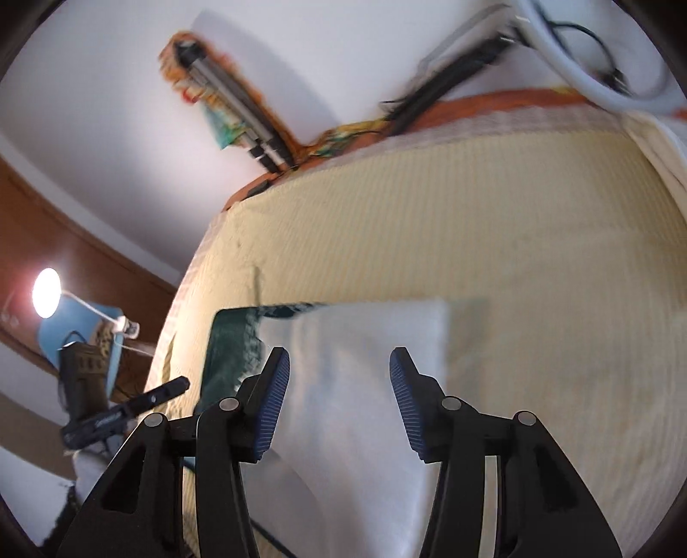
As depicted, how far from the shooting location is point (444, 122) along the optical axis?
252 mm

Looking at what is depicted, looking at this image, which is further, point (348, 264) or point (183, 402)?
point (183, 402)

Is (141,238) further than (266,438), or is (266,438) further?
(141,238)

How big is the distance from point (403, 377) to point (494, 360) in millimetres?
65

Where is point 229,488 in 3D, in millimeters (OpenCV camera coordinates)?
(-25, 47, 44)

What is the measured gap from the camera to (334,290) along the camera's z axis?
0.711 feet

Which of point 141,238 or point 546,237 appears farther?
point 141,238

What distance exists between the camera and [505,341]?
0.120 m

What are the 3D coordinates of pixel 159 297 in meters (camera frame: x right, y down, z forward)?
(-1.129, 0.085, 1.396)

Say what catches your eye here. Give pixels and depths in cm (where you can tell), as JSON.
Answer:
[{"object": "lamp", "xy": [47, 292]}, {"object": "green cloth", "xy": [232, 348], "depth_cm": 24.4}]

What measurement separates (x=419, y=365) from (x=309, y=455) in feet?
0.318

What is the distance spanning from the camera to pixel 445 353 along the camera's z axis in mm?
139

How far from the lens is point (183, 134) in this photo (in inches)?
17.55

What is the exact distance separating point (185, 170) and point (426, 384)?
735 mm

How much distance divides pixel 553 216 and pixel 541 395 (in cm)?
11.6

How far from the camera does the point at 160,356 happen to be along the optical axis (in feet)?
1.424

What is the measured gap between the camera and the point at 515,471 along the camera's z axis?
0.044 meters

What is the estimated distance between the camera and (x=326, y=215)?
27.9 centimetres
